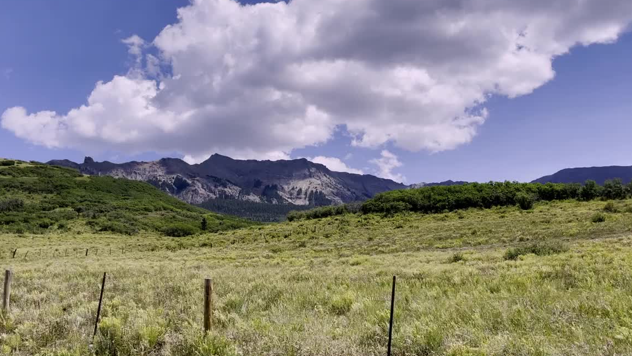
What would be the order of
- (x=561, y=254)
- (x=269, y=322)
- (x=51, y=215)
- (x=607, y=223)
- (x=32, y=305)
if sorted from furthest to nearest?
(x=51, y=215) > (x=607, y=223) > (x=561, y=254) > (x=32, y=305) > (x=269, y=322)

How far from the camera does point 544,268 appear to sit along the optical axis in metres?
13.4

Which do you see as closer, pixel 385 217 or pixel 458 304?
pixel 458 304

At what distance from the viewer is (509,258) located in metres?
19.3

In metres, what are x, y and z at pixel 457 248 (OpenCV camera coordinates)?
(11.33, 5.64, 28.63)

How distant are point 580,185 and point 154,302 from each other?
247 feet

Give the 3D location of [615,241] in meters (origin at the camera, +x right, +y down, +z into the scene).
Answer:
(18.91, 4.02, 22.71)

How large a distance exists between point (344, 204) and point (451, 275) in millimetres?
64847

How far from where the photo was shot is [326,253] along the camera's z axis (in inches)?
1259

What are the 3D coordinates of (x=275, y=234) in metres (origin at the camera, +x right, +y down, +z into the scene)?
(-6.26, 8.75, 54.94)

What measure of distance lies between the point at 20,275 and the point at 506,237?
34371 millimetres

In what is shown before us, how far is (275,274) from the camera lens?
1779 centimetres

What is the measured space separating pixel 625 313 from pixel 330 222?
5581 cm

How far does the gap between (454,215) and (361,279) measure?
4650 cm

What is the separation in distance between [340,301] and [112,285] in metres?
10.2

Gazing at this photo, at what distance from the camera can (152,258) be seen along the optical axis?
1373 inches

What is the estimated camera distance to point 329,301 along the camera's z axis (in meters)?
10.4

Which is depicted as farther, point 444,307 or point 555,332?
point 444,307

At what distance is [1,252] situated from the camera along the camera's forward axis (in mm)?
37996

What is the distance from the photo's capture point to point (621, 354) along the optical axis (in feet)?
17.0

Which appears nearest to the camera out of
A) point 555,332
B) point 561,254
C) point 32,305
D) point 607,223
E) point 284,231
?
point 555,332

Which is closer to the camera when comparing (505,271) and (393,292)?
(393,292)

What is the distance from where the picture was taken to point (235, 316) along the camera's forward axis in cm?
858
